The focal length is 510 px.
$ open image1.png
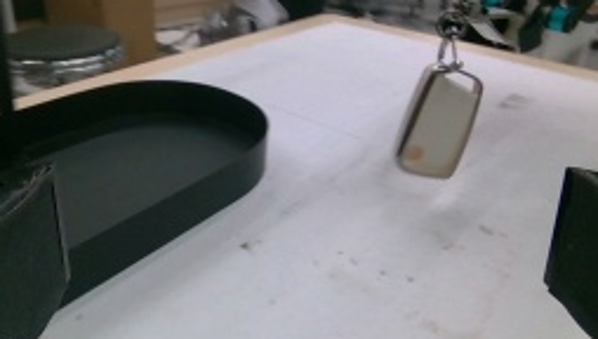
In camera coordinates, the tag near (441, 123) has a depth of 12.9in.
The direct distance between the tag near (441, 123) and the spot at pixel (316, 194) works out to 3.5in.
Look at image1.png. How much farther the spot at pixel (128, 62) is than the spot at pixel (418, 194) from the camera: 74.8in.
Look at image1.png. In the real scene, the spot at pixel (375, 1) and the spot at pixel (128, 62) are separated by 82.2in, point to point.
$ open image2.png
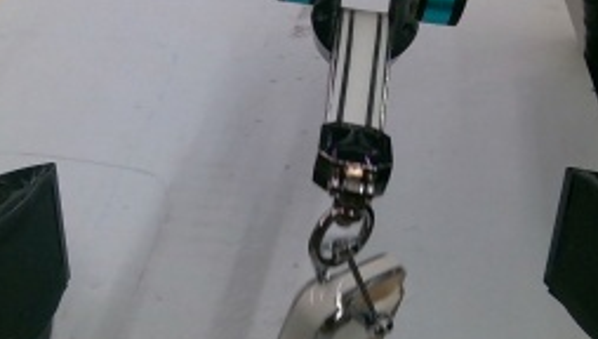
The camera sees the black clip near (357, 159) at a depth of 4.9in.
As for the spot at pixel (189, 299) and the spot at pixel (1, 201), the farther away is the spot at pixel (189, 299).
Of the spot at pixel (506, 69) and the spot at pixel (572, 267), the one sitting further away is the spot at pixel (506, 69).
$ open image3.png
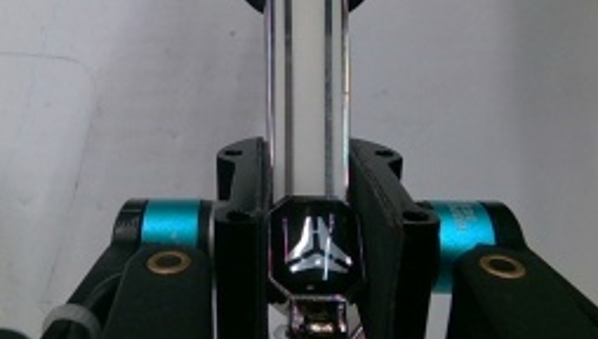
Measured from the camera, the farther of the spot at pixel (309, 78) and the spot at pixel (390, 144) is the spot at pixel (390, 144).
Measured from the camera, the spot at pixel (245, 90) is 10.0in away.
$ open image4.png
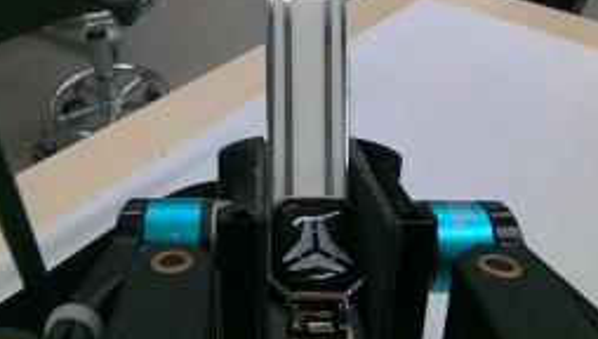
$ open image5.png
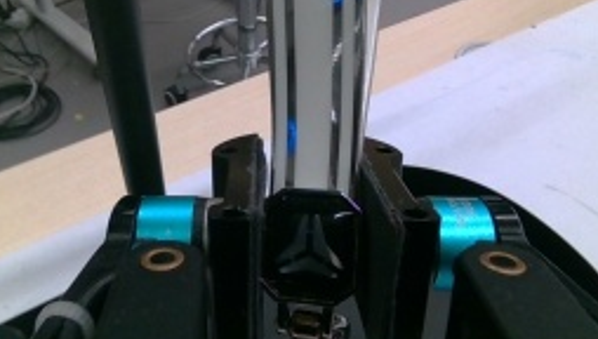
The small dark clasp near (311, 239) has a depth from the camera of 3.7in.
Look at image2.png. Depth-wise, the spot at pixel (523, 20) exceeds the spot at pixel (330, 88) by 11.1in.
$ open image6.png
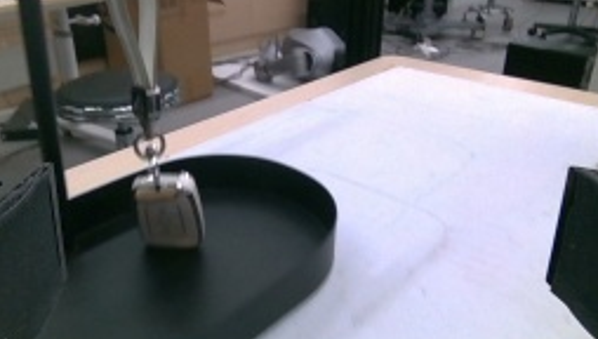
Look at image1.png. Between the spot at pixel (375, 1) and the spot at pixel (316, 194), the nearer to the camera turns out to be the spot at pixel (316, 194).
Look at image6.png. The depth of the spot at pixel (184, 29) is 85.7in.
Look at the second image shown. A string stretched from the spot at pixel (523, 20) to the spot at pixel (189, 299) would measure 13.7in.
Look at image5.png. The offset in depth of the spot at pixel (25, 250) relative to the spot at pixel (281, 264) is 5.8in.
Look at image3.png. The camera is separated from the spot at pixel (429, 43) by 10.4in.
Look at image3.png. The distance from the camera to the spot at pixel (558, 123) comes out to 9.8in.
